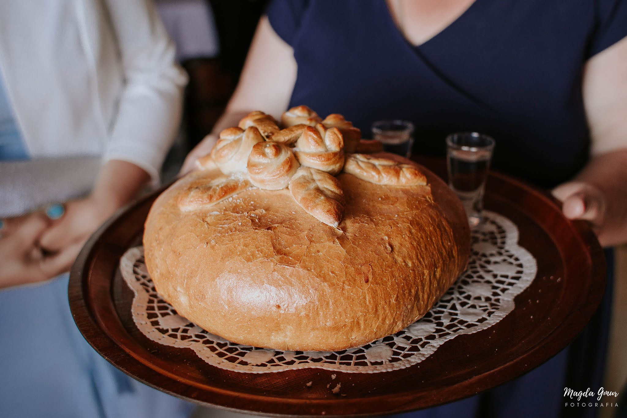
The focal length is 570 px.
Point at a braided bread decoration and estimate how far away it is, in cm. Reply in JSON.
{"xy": [296, 162], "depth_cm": 46.4}
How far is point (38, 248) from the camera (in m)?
0.672
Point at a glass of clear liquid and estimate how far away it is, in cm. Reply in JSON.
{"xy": [469, 170], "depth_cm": 59.2}
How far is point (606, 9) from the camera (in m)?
0.632
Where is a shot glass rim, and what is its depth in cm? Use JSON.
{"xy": [471, 147], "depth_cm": 60.3}
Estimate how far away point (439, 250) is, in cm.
46.6
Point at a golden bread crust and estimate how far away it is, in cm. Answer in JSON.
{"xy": [306, 262], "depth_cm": 42.1}
